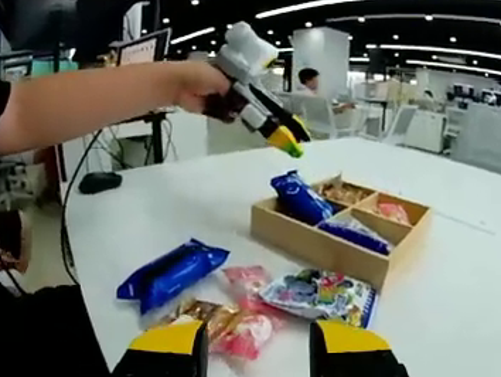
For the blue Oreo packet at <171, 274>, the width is 4.0 cm.
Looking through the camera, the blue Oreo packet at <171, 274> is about 26.7 cm away.
